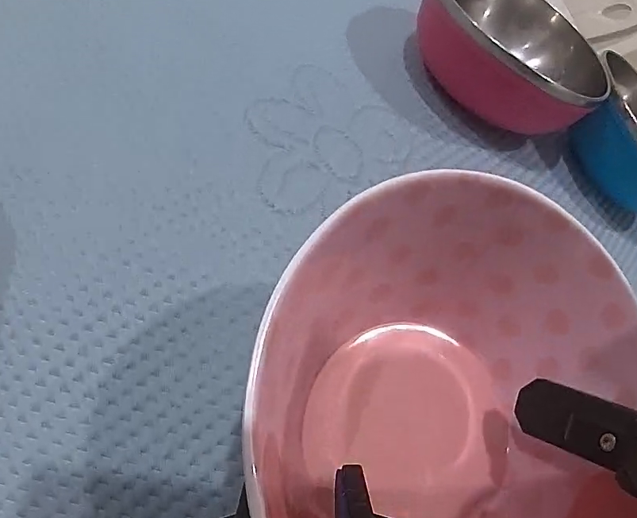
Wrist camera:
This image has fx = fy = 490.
Do you think the spot at (217,86) or the spot at (44,446) is closer to the camera?
Answer: the spot at (44,446)
What's the as-the-crow-flies distance from the spot at (142,71) to the spot at (44,446), in mm?
Answer: 162mm
Estimate how far from the lens the spot at (577,303) is. [mm]
Answer: 145mm
Does the spot at (12,210) lie farther from the camera than the spot at (544,98)?
Answer: no
Who's farther from the camera here, the spot at (92,157) or the spot at (142,71)?
Answer: the spot at (142,71)
